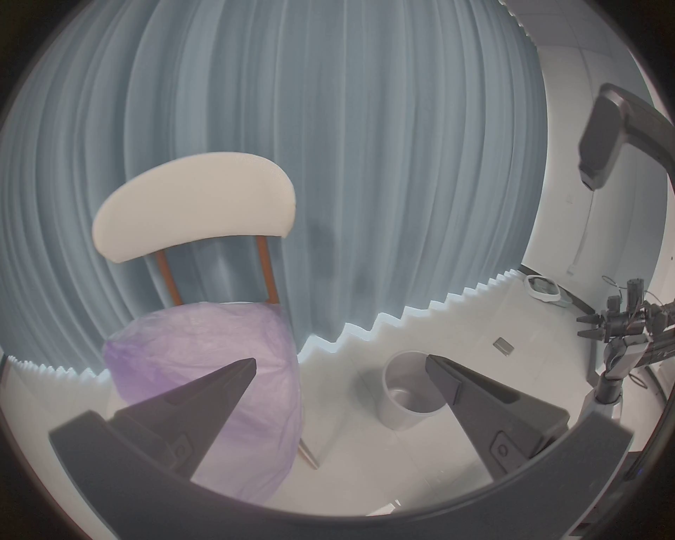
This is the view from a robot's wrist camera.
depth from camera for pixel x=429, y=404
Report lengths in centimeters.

50.6 centimeters.

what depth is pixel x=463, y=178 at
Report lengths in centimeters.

71.5 centimeters.

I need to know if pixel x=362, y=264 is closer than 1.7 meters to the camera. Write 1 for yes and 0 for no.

1

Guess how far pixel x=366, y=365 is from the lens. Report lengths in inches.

29.6 inches.

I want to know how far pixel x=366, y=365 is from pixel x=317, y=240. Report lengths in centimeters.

57.6 centimeters.

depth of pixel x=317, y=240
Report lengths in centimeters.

64.0 centimeters.

